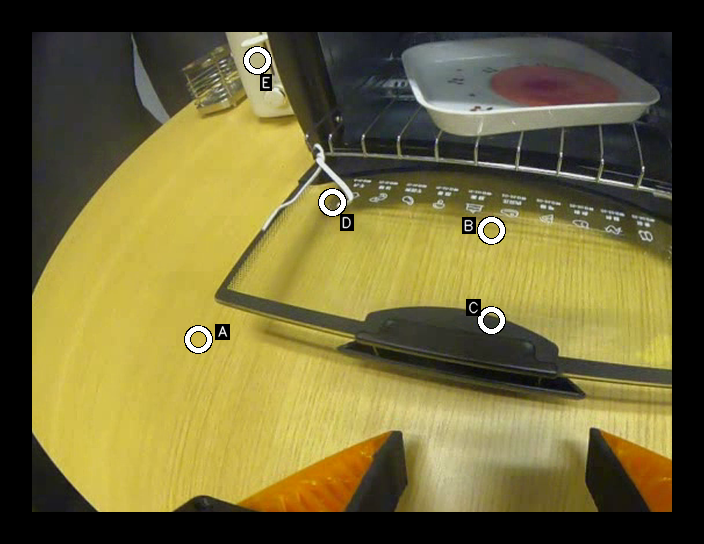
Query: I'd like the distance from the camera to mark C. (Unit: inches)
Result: 5.5
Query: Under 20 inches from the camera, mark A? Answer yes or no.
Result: yes
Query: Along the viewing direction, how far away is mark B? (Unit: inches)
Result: 8.5
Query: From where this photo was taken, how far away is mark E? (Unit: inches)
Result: 12.3
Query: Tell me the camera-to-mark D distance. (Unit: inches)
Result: 10.9
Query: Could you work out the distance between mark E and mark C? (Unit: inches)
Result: 14.1
